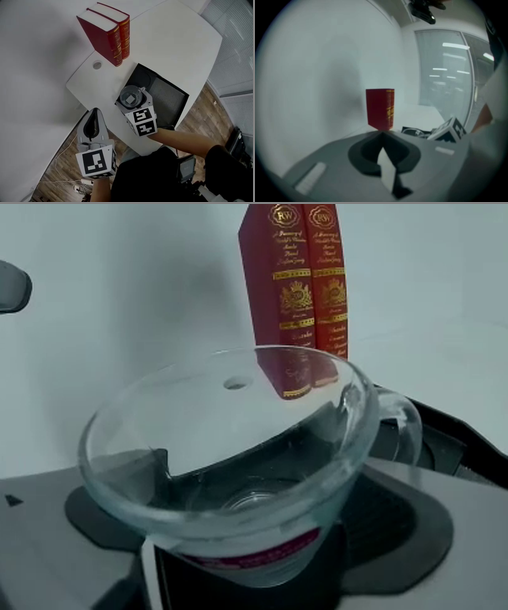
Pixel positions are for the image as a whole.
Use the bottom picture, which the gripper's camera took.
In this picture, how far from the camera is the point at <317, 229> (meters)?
0.147 m from the camera.
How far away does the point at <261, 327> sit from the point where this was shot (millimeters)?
I'd say 287 mm.
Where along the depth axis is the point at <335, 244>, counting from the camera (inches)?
6.3 in, roughly.
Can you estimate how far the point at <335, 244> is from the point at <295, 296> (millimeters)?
I get 87 mm.
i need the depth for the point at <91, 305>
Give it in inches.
Approximately 9.9 in.
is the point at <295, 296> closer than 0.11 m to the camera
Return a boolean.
false
